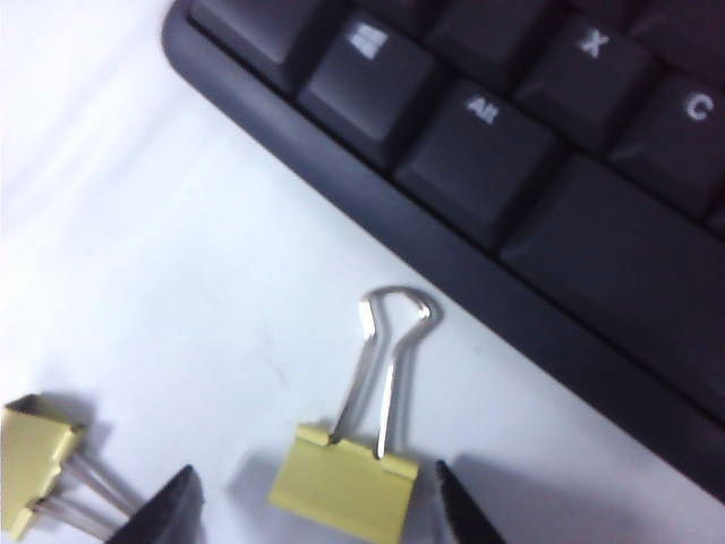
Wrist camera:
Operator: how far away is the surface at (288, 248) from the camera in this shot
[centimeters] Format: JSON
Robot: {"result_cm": 11.2}
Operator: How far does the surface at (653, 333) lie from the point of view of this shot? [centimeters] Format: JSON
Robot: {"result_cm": 8.5}
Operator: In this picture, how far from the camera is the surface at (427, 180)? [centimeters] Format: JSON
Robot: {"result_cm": 9.1}
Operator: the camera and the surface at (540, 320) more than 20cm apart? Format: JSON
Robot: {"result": false}
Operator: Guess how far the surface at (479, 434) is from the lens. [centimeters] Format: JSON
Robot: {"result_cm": 10.4}
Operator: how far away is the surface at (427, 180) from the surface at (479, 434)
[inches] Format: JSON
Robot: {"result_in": 2.0}
